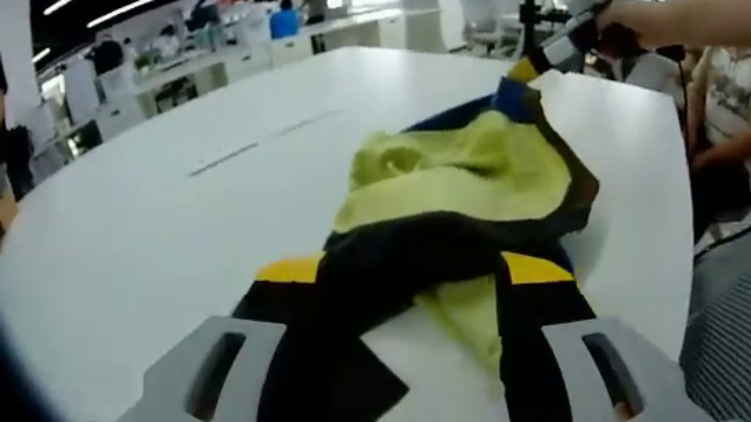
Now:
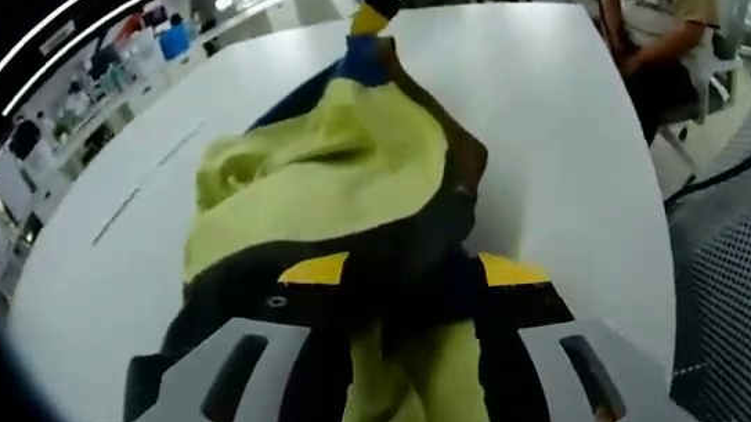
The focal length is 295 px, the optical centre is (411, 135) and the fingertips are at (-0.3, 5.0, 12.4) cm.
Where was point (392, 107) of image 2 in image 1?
[529, 142]
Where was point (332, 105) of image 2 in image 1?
[485, 130]
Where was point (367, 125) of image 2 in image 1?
[509, 151]
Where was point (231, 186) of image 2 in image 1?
[390, 170]
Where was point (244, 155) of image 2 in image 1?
[403, 149]
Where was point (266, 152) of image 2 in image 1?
[422, 152]
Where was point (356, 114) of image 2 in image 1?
[505, 140]
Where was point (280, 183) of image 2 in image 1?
[438, 177]
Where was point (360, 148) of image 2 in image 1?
[495, 168]
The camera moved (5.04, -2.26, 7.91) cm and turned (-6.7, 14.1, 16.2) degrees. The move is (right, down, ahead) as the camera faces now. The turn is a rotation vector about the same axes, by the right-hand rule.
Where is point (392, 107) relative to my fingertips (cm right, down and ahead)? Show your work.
In image 1: (529, 142)
Lens distortion: too large to triangulate
Estimated depth ≈ 19.9 cm
Right of the camera = (x - centre x) · depth / focal length = (392 - 411) · 19.9 / 295 = -1.3 cm
Down from the camera = (y - centre y) · depth / focal length = (107 - 135) · 19.9 / 295 = -1.9 cm
Offset = (right, down, depth) - fingertips = (-1.3, -1.9, 19.9) - (-0.3, 5.0, 12.4) = (-1.0, -6.9, 7.5) cm
Would closing now pinch that exact spot? no
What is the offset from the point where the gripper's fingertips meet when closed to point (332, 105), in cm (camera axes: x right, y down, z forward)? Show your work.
In image 1: (485, 130)
Lens distortion: small
Corrected for the turn = (485, 130) rotated by (6.7, -14.1, -16.2) degrees = (403, 86)
Disparity in x = 403 - 332 = 71 px
Pixels from centre = 403 - 411 = -8 px
Depth = (focal length · move right - pixels from centre · move ahead) / disparity = (295 · 5.04 - (-8) · 7.91) / 71 = (1486.8 - (-63.28)) / 71 = 1550.08 / 71 = 21.8 cm
Right of the camera ≈ -6.0 cm
Down from the camera ≈ -2.3 cm
Offset = (right, down, depth) - fingertips = (-6.0, -2.3, 21.8) - (-0.3, 5.0, 12.4) = (-5.7, -7.3, 9.4) cm
Would closing now pinch that exact spot? no
